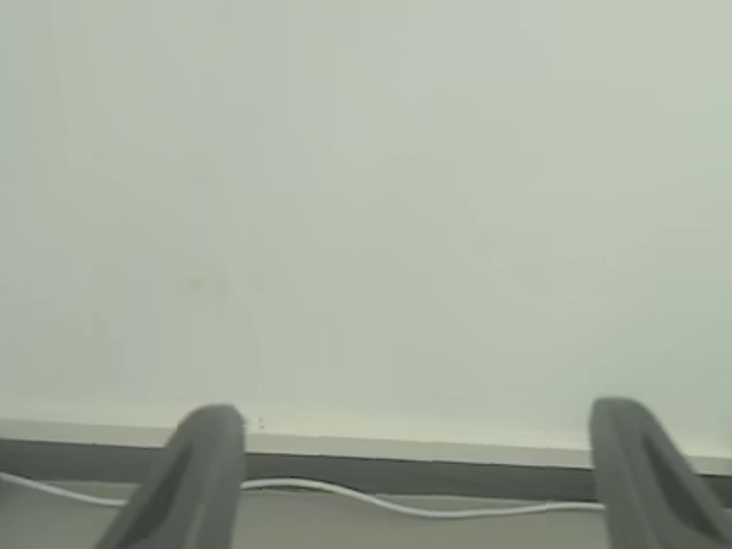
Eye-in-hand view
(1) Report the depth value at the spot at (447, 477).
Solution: 83.3 cm.
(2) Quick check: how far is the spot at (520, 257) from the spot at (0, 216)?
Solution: 41.8 cm.
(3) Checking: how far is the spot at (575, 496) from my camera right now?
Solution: 84.8 cm.
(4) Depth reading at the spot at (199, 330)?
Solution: 75.9 cm.
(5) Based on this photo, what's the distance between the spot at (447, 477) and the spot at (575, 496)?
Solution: 13.6 cm.
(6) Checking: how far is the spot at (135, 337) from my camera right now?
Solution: 76.2 cm.
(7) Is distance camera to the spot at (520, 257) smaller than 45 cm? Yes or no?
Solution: No.
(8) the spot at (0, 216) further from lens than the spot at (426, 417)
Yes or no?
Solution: No.
